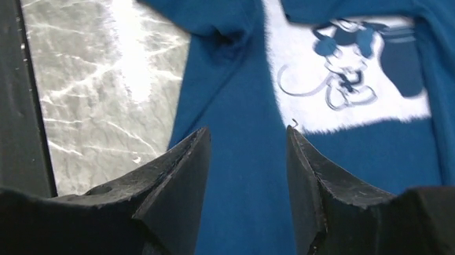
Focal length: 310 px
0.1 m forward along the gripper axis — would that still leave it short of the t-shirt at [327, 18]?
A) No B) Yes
B
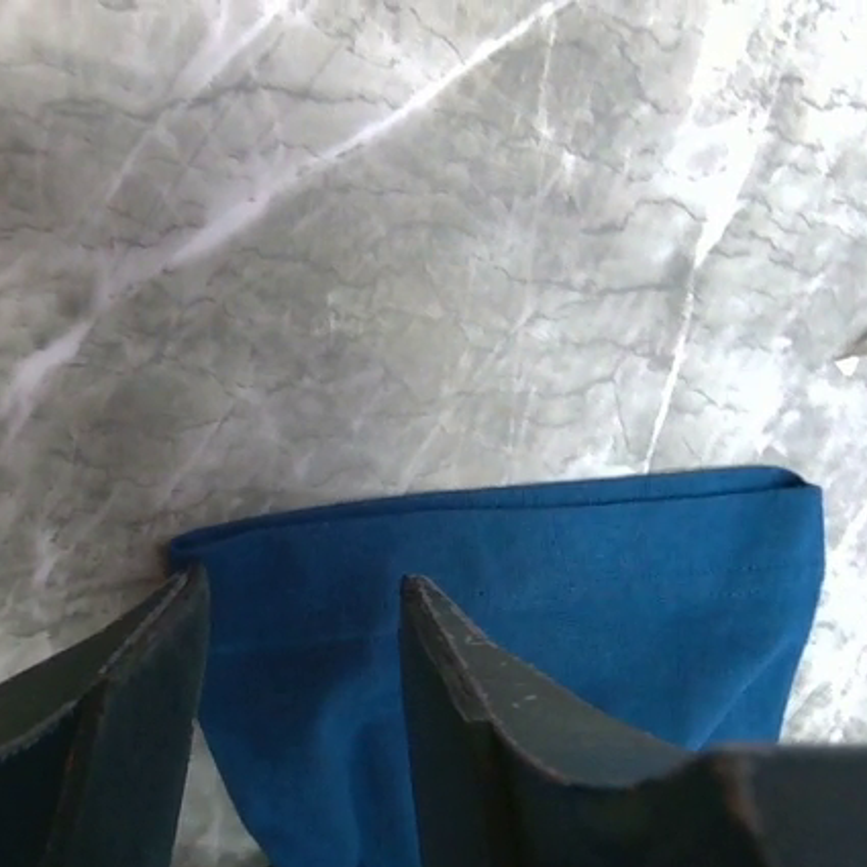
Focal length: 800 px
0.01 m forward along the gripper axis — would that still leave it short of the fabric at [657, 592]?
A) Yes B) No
A
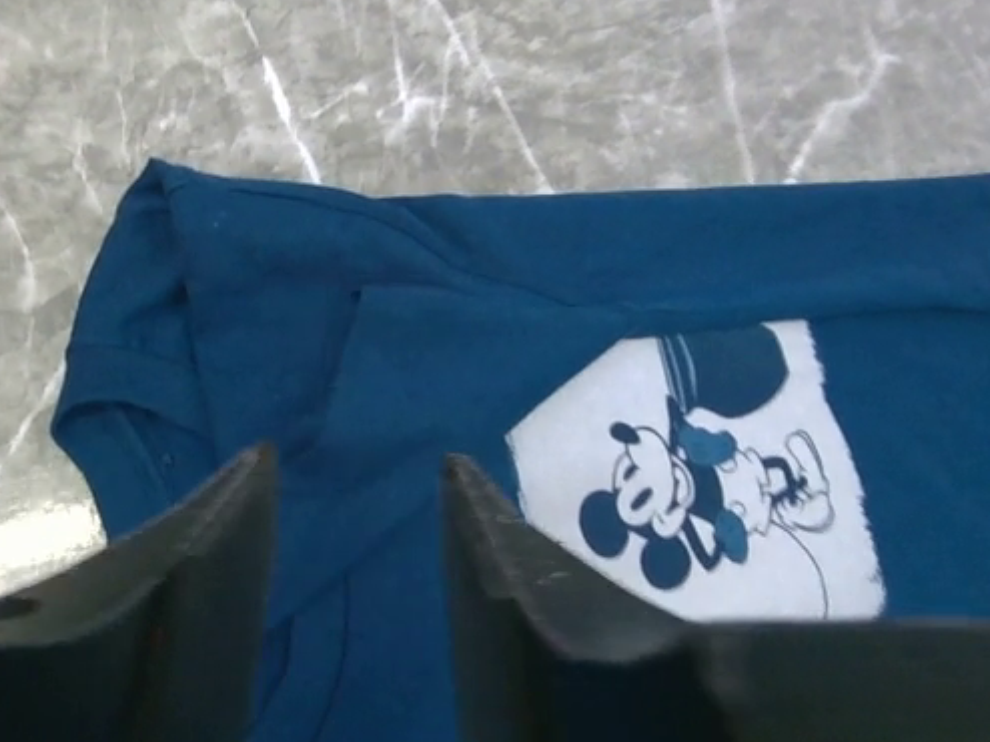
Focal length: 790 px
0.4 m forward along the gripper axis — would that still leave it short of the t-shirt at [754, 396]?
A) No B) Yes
A
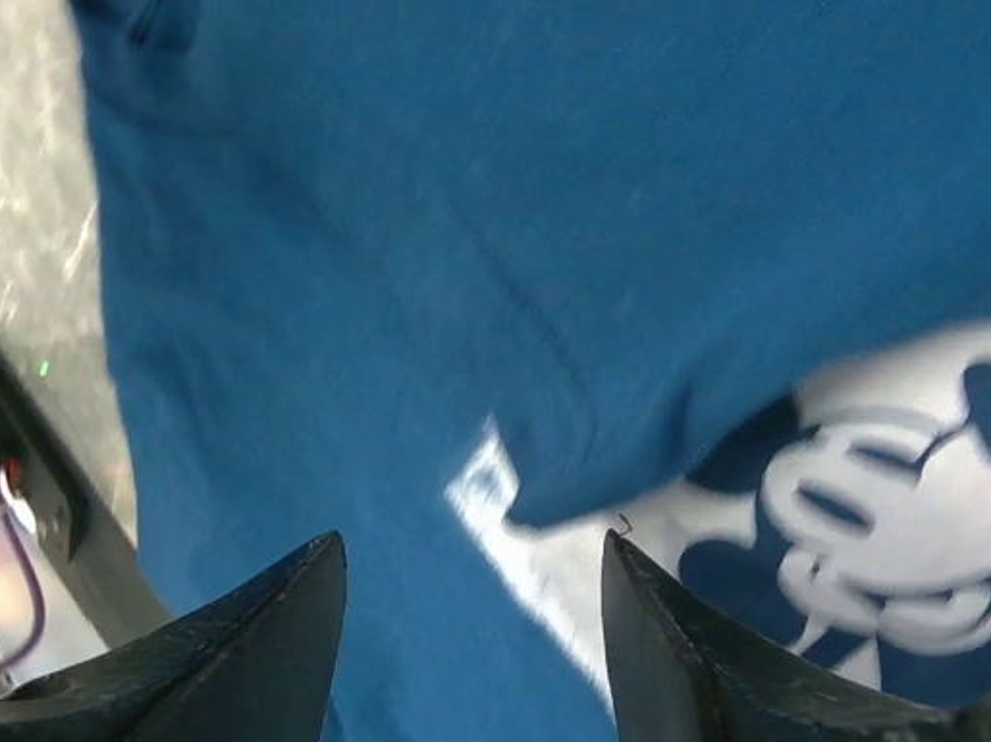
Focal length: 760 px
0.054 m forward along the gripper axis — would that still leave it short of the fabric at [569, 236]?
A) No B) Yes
A
